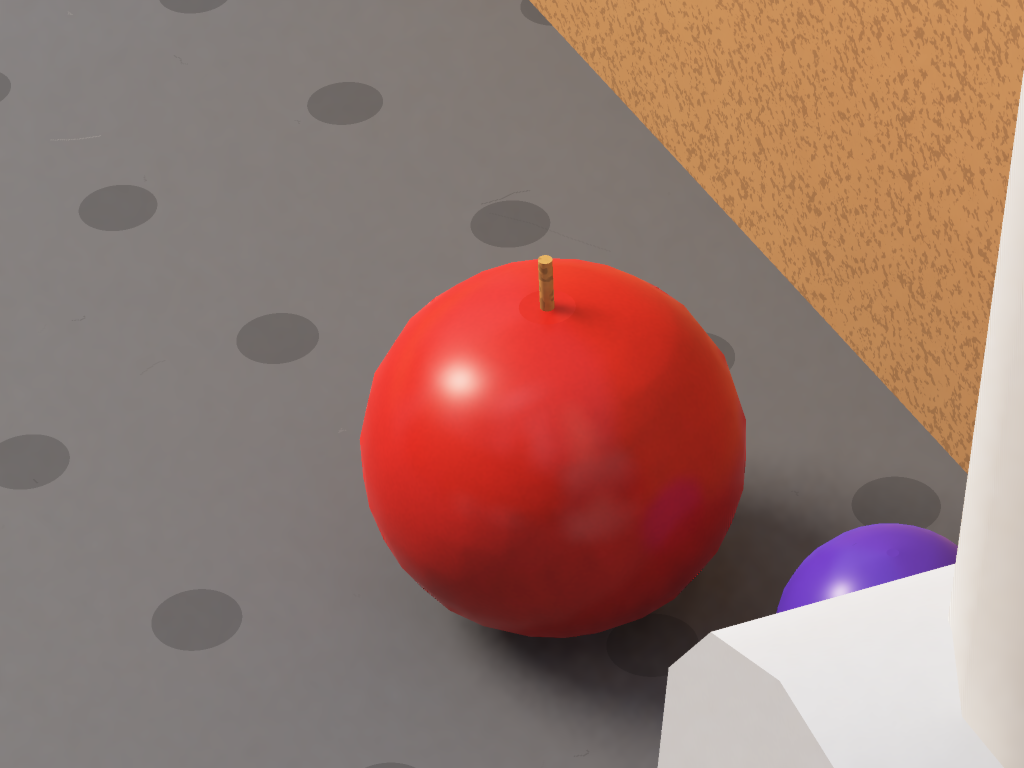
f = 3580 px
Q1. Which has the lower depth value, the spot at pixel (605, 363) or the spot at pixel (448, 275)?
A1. The spot at pixel (605, 363) sits closer.

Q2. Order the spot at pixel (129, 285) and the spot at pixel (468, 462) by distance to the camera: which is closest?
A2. the spot at pixel (468, 462)

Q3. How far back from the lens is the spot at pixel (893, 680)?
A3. Close to 408 mm.

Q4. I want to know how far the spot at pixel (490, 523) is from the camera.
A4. Depth: 604 mm.

